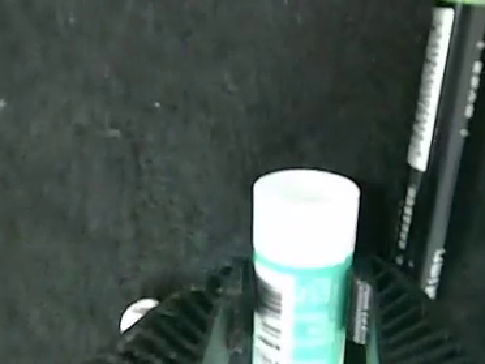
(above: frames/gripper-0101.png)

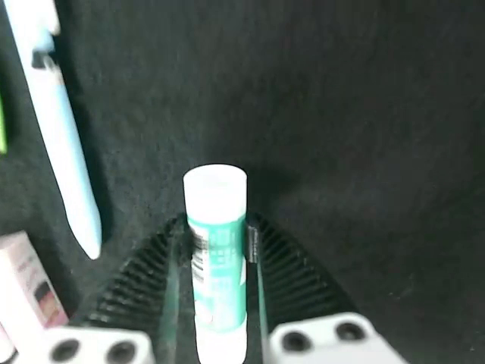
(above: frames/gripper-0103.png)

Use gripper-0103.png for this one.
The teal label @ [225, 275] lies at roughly 12.3 cm from the camera.
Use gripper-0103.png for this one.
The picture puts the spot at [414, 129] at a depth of 13.0 cm.
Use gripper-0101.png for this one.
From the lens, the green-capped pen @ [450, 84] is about 10.3 cm away.
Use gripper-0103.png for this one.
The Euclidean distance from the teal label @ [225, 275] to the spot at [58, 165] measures 7.4 cm.
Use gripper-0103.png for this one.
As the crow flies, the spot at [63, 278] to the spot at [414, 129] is 16.3 cm.
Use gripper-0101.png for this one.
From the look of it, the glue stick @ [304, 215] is 10.7 cm from the camera.
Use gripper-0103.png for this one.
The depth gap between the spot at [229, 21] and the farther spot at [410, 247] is 3.0 cm.
